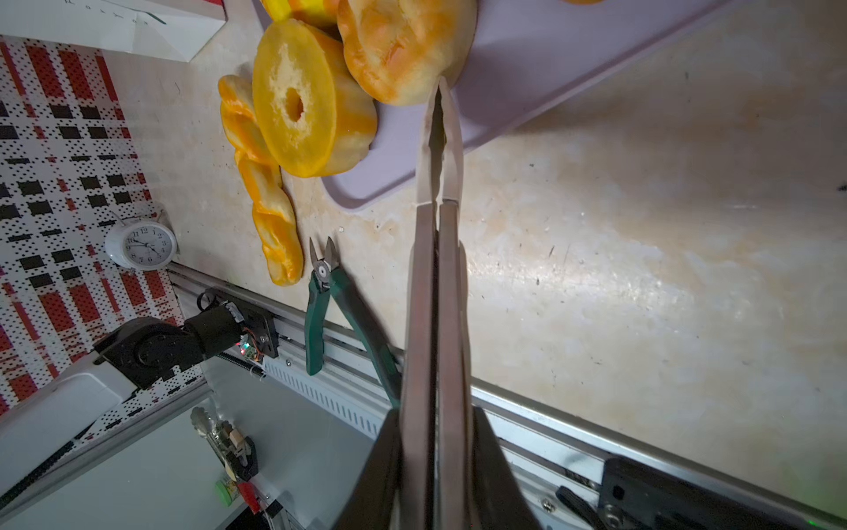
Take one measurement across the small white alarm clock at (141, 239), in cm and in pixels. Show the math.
Real span ≈ 8.1 cm
Edges: (136, 268), (145, 219)
Span in pixels = √((145 − 136)² + (268 − 219)²) = 50 px
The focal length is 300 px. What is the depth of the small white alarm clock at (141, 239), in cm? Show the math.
Distance = focal length × real span / span in pixels = 300 × 8.1 / 50 = 48.6 cm
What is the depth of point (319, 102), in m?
0.186
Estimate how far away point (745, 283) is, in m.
0.137
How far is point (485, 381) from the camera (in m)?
0.241
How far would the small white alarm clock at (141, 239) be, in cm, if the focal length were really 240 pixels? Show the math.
Distance = focal length × real span / span in pixels = 240 × 8.1 / 50 = 38.9 cm
